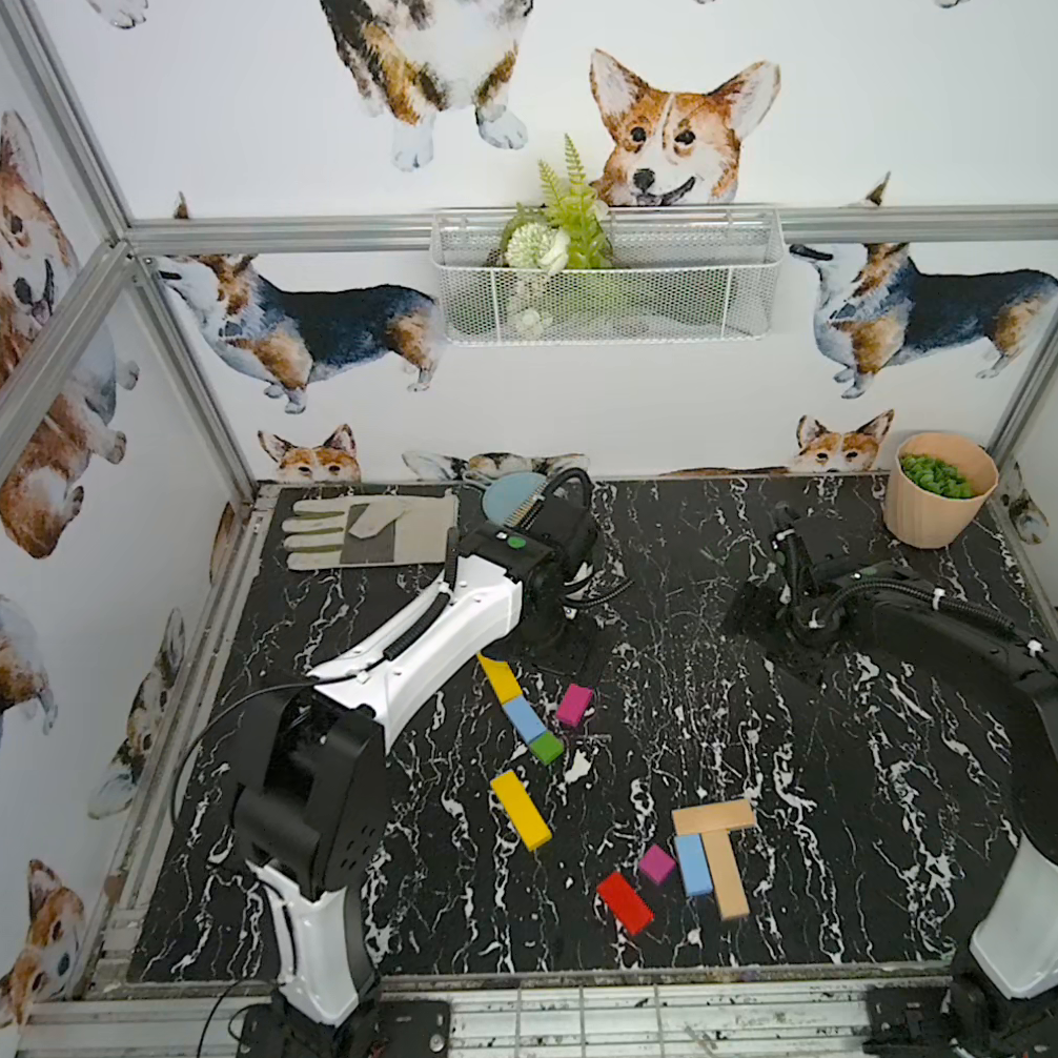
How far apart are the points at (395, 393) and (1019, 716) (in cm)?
91.4
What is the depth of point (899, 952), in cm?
81.1
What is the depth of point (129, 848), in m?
0.93
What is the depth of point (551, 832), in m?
0.88
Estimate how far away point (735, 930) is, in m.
0.82
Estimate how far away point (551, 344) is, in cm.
93.9
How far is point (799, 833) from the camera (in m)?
0.89
